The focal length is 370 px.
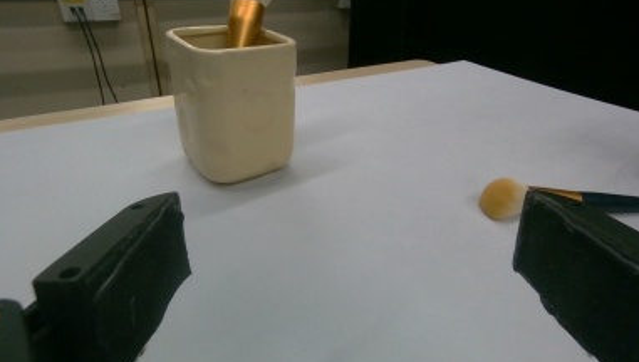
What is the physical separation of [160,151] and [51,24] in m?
1.178

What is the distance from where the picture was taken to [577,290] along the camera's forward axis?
0.072 m

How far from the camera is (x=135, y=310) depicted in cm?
6.9

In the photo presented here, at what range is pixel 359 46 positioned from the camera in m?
1.495

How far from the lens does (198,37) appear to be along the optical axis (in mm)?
298

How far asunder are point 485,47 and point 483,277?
45.64 inches

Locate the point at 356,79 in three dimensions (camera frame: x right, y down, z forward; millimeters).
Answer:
(57, -158, 570)

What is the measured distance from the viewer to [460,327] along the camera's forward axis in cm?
19.9

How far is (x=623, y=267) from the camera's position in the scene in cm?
6.2

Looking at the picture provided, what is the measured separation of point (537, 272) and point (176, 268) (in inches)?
3.30

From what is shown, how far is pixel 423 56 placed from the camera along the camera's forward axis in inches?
57.11

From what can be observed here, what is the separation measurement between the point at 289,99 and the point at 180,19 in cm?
135.1

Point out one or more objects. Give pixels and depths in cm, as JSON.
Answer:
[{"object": "cup", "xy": [233, 103], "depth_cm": 25.8}]

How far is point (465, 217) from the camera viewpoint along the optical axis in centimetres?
28.5

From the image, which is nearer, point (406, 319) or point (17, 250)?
point (406, 319)

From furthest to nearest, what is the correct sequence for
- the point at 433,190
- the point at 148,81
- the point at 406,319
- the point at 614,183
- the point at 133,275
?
the point at 148,81, the point at 614,183, the point at 433,190, the point at 406,319, the point at 133,275

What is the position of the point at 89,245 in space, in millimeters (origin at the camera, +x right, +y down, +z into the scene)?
(-42, 12, 66)

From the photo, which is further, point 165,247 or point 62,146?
point 62,146
